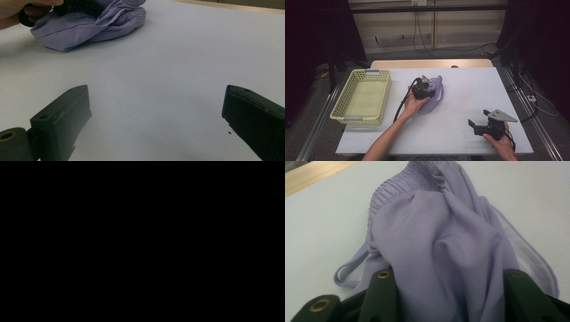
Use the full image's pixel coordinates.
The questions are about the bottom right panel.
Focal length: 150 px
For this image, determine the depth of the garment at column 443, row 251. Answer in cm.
around 9.3 centimeters
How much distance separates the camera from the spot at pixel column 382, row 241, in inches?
around 3.8 inches
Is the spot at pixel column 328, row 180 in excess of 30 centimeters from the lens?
no
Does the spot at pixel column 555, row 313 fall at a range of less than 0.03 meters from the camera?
no
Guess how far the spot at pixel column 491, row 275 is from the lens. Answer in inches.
around 3.3 inches
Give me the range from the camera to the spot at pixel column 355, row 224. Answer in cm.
around 16.1 centimeters
